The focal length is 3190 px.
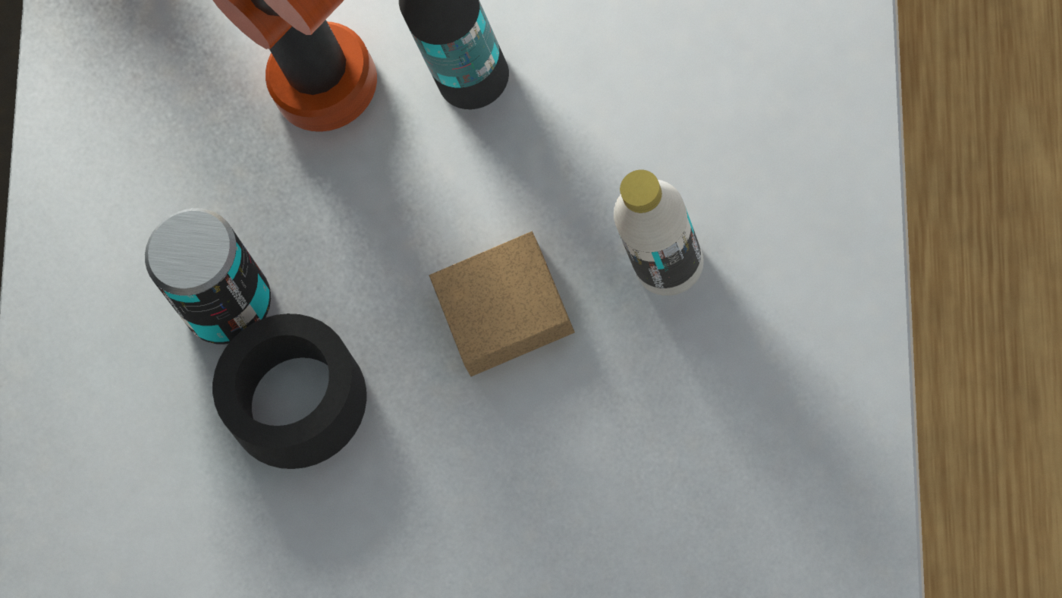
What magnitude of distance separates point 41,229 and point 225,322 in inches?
8.47

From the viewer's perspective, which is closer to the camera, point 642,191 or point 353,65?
point 642,191

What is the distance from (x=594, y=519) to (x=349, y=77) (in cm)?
43.0

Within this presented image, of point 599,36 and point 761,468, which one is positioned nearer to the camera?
point 761,468

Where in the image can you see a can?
(207,275)

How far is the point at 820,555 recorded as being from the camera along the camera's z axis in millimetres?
2396

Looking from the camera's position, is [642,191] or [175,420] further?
[175,420]

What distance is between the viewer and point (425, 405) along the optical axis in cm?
250.8

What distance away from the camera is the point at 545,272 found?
2.50m

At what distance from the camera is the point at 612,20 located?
260.9 cm

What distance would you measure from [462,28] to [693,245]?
24.8cm

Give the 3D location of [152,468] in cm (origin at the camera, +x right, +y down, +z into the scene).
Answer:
(-30.1, 13.5, 253.3)

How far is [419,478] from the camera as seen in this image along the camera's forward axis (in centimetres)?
248.4

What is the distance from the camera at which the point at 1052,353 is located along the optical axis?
3.34 m

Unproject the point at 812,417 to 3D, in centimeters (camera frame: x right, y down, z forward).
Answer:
(21.6, 9.1, 244.0)

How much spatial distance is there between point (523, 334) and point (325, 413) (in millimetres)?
166

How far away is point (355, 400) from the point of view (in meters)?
2.49

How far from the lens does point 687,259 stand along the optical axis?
246.4 cm
